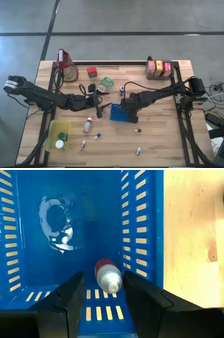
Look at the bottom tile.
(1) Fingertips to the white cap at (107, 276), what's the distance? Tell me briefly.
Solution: The Euclidean distance from the gripper fingertips to the white cap at (107, 276) is 1.5 cm.
